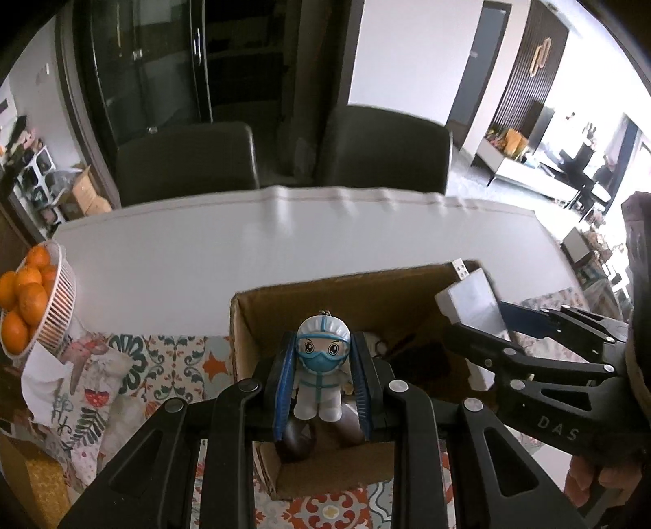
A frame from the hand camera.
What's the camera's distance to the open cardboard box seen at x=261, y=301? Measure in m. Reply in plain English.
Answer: Roughly 0.191 m from the viewpoint.
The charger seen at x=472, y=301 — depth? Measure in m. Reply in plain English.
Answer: Roughly 0.140 m from the viewpoint.
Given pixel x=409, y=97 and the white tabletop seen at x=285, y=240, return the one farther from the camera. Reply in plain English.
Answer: Pixel x=409, y=97 is more distant.
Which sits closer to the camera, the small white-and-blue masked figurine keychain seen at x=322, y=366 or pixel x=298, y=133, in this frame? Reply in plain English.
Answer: The small white-and-blue masked figurine keychain seen at x=322, y=366, by the look of it.
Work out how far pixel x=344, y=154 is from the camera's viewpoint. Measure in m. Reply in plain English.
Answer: The camera is 0.605 m from pixel x=344, y=154.
